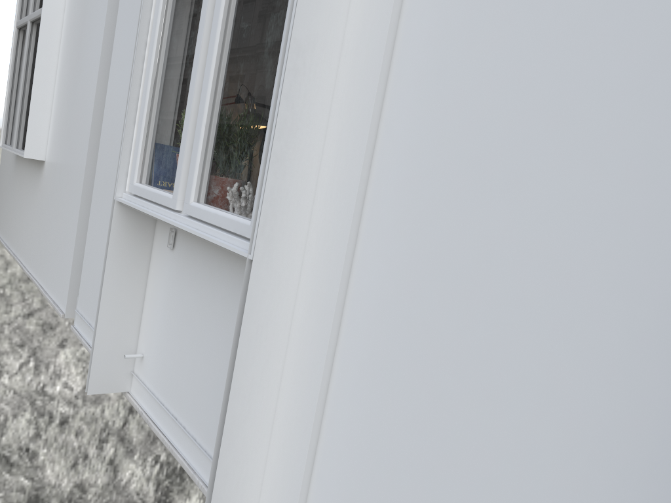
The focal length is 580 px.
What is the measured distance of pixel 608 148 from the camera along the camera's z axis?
92cm

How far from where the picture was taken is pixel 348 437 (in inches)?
52.9

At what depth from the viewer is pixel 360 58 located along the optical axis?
1371 millimetres

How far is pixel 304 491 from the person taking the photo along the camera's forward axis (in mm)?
1435

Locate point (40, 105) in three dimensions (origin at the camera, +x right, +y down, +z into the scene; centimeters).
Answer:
(-197, -97, 388)

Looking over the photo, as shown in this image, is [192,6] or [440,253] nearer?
[440,253]

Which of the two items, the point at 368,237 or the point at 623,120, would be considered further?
the point at 368,237

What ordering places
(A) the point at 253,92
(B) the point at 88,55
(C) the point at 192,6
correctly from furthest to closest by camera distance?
1. (B) the point at 88,55
2. (C) the point at 192,6
3. (A) the point at 253,92

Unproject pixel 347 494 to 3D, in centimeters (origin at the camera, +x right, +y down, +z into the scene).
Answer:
(3, 56, 133)

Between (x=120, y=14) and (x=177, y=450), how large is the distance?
2138 millimetres

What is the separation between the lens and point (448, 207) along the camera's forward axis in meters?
1.16

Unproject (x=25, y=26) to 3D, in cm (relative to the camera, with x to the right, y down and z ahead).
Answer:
(-237, -170, 444)

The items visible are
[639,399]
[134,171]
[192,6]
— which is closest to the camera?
[639,399]

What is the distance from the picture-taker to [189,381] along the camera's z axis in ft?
6.57

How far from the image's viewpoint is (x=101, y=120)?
3201 millimetres

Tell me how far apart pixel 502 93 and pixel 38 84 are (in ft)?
12.1

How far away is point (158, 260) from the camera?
2.29 metres

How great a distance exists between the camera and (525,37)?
3.45 feet

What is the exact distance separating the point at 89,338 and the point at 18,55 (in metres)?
2.92

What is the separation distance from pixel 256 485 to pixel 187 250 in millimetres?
890

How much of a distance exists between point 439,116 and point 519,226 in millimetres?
309

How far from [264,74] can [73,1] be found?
9.34ft

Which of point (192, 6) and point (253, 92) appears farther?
point (192, 6)
